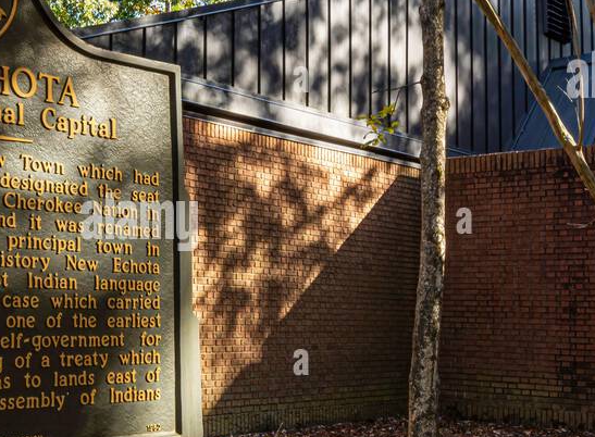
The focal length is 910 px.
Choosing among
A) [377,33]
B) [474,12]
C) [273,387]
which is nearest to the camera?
[273,387]

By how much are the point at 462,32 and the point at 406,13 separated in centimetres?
187

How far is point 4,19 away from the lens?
3.41 metres

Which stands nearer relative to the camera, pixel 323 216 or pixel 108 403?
pixel 108 403

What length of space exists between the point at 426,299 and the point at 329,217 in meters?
4.46

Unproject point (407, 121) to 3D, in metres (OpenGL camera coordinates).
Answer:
(1.82, 1.64, -16.24)

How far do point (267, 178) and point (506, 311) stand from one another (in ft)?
14.6

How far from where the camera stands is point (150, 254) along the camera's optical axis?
388cm

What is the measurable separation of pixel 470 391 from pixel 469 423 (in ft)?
2.15

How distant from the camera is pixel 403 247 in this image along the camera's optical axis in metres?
16.0

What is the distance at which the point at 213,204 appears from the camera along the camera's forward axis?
1209 centimetres

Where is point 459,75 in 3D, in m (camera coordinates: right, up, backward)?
(2.83, 2.54, -17.27)

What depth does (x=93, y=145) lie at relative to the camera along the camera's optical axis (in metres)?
3.73

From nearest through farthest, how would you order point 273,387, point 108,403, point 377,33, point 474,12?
point 108,403
point 273,387
point 377,33
point 474,12

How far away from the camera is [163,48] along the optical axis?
11756 mm

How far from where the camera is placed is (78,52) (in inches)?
147

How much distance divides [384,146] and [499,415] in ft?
15.3

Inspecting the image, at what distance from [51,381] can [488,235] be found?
12272mm

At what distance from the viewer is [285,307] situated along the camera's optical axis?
1321cm

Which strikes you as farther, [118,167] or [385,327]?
[385,327]

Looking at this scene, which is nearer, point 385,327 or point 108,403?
point 108,403

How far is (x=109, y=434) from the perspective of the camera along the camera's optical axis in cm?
360

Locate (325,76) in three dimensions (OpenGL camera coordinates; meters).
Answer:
(0.39, 2.14, -14.22)
